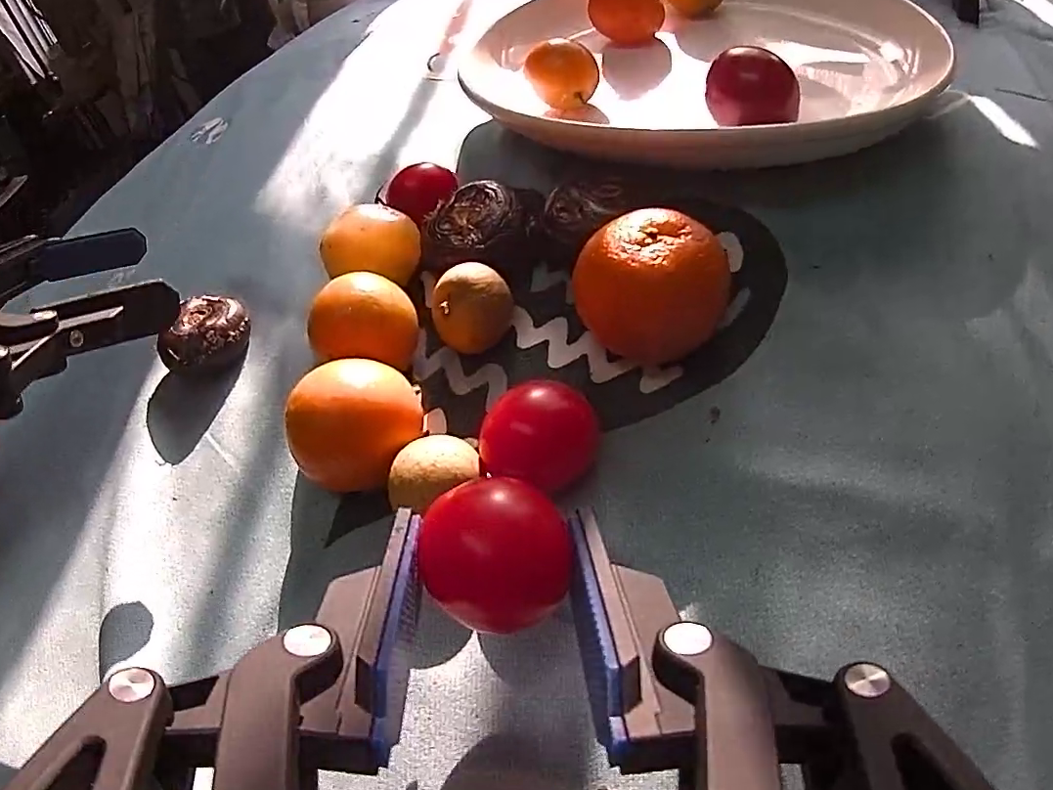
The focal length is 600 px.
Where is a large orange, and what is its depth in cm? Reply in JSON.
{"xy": [651, 277], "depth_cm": 15.2}
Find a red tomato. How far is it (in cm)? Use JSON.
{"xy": [494, 550], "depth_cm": 10.4}
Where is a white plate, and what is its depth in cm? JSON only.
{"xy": [868, 57], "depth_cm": 24.3}
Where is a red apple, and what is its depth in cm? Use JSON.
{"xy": [749, 87], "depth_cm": 19.1}
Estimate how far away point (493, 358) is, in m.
0.195
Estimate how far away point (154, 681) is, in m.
0.062
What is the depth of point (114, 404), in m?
0.241
